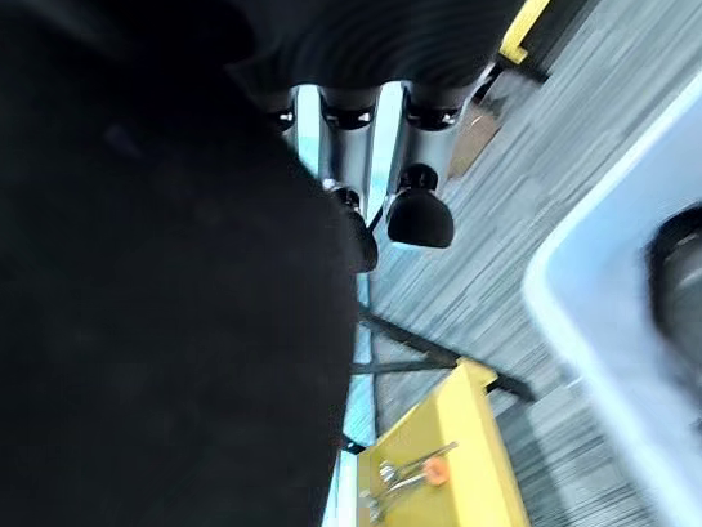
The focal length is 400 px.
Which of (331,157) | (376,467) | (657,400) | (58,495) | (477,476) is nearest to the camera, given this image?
(58,495)

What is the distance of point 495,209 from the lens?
1.126 metres

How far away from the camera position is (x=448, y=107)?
97 mm

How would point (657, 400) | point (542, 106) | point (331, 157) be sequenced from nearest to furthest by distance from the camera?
point (331, 157) < point (657, 400) < point (542, 106)

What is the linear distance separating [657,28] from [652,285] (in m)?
0.854

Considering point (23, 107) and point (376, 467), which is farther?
point (376, 467)

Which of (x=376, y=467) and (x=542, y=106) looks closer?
(x=376, y=467)

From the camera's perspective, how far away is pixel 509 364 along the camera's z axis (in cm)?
88.4

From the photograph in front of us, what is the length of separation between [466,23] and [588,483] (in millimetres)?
779

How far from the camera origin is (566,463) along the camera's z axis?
698 mm

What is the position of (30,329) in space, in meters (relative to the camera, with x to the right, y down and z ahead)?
(-0.030, 0.006, 0.035)

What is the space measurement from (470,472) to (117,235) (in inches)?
28.39

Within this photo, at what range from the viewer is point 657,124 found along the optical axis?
302 millimetres

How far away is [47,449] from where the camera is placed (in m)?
0.034

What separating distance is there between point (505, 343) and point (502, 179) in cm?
46.2

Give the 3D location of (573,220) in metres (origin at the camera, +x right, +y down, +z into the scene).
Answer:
(0.167, -0.032, 0.330)

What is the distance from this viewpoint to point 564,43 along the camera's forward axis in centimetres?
113.3

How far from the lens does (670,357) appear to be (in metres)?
0.295

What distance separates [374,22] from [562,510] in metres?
0.816

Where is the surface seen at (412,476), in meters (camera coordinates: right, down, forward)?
(0.113, 0.392, 0.751)

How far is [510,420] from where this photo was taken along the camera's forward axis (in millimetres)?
825

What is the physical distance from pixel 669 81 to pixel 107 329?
104.8 centimetres

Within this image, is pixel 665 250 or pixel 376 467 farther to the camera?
pixel 376 467
